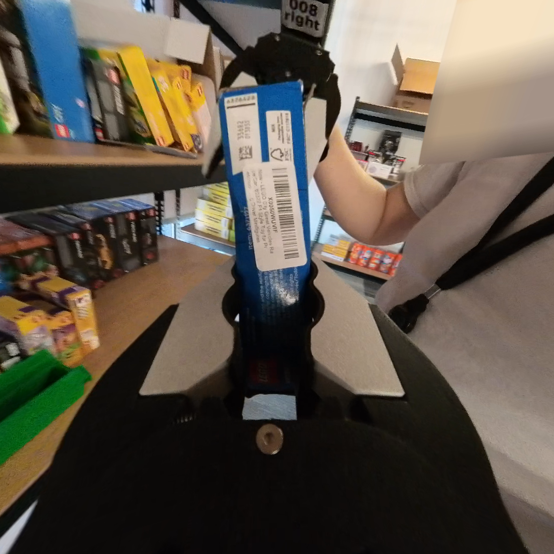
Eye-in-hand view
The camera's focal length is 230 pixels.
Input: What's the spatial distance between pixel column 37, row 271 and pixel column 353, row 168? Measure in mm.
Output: roughly 841 mm
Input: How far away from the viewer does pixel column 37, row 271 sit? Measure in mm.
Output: roughly 639 mm
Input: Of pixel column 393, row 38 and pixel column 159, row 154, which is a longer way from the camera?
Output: pixel column 393, row 38
